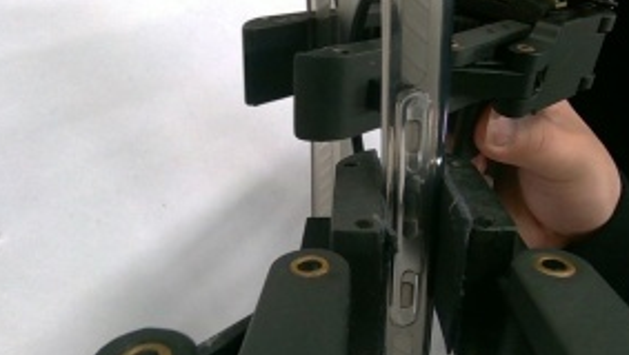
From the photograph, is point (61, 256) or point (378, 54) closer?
point (378, 54)

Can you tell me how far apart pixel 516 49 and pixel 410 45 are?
0.257ft

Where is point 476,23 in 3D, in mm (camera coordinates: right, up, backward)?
(61, 58, -177)

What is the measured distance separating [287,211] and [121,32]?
5.15 inches

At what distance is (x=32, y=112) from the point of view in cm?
20.5

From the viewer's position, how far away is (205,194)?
244mm

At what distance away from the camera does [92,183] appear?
20.7 centimetres

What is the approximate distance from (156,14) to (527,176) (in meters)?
0.225

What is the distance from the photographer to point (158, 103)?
0.255m

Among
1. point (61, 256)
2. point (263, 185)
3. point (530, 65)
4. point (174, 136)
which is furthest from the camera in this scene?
point (263, 185)

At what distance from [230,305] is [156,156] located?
0.259 ft

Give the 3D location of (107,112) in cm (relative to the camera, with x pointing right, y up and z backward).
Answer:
(-9.5, 3.0, -23.1)

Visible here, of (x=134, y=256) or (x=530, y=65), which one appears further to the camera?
(x=134, y=256)

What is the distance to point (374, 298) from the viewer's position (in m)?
0.080

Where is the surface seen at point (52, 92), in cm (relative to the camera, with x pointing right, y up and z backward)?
(-11.2, 3.7, -21.6)

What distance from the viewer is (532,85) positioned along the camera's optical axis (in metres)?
0.142

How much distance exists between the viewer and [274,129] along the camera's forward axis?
1.012 ft

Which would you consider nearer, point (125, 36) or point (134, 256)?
point (134, 256)

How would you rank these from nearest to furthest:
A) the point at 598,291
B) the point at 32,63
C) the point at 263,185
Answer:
the point at 598,291, the point at 32,63, the point at 263,185

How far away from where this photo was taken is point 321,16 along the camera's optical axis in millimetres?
131

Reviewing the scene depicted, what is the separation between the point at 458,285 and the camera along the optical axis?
7.6 centimetres

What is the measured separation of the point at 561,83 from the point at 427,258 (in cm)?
10.6

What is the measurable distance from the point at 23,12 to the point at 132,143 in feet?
0.248
